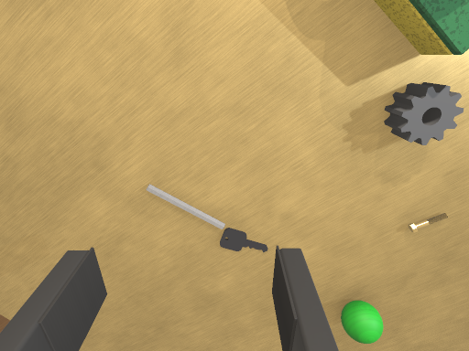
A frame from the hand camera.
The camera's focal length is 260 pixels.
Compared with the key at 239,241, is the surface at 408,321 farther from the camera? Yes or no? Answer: yes
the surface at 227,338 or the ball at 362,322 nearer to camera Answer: Going with the ball at 362,322.
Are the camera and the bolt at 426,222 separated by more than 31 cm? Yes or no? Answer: no
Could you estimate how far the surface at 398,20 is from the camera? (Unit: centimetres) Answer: It's 16.4 cm away.
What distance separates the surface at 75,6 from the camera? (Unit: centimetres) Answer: Maybe 16.9 cm.
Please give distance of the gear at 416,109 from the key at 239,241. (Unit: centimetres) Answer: Approximately 17.6 cm.
